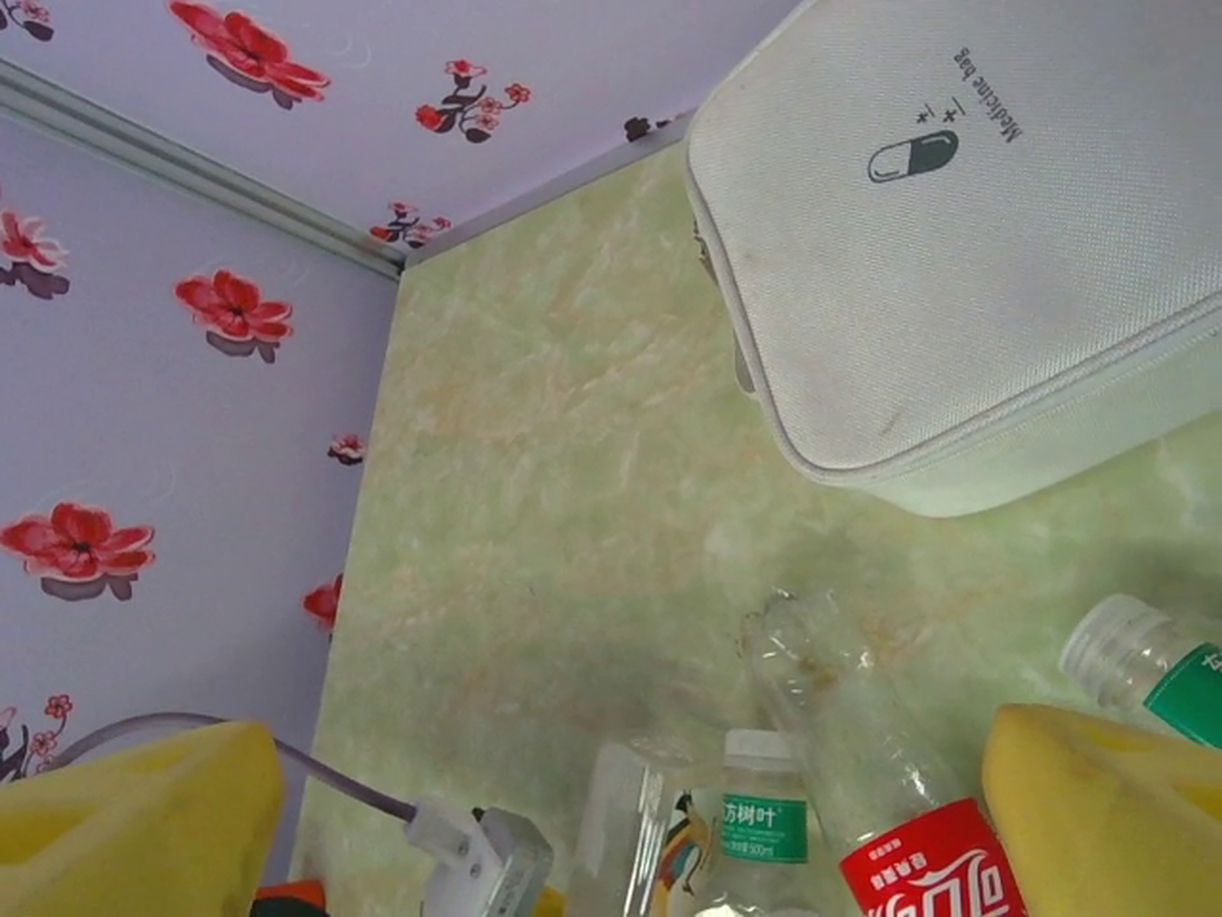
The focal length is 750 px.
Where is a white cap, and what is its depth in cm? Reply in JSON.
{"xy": [1117, 625], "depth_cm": 26.6}
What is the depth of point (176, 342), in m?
0.74
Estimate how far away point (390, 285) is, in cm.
90.8
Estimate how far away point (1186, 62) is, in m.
0.25
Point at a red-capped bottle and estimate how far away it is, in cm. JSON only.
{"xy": [919, 851], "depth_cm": 28.0}
